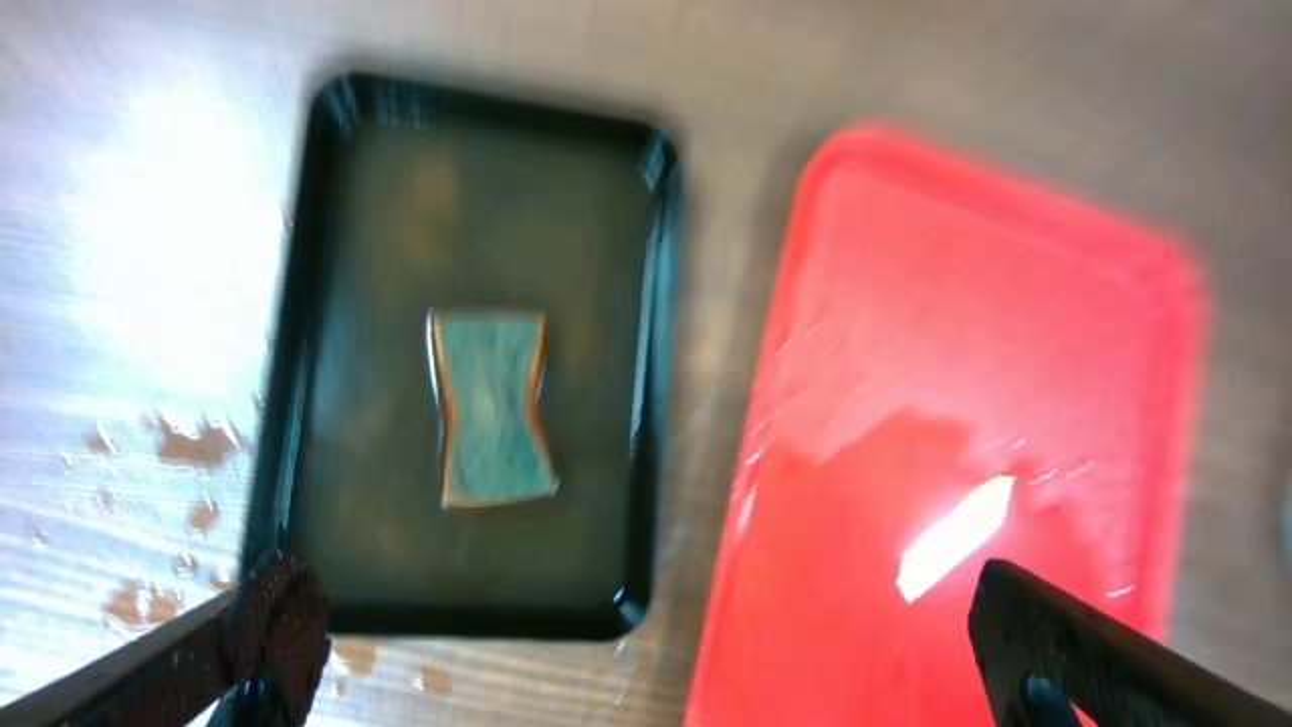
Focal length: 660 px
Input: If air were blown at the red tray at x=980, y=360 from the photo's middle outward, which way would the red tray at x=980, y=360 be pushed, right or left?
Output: Right
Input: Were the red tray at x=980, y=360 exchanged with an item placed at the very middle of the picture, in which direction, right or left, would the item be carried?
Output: Right
